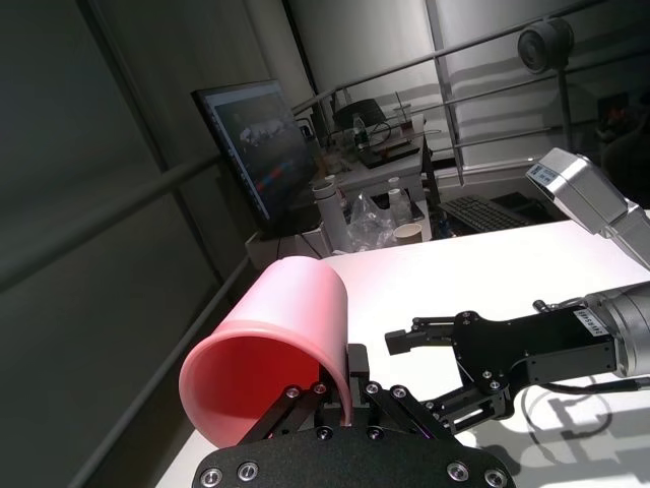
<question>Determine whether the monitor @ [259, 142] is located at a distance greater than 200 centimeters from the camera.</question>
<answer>no</answer>
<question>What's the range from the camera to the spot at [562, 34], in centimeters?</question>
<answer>225.3 centimeters</answer>
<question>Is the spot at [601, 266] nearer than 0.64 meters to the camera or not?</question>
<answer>yes</answer>
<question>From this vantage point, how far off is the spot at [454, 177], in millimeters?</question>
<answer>3279 millimeters</answer>
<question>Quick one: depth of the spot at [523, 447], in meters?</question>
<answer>0.328 meters</answer>
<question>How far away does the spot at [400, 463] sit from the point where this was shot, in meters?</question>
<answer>0.101 meters</answer>
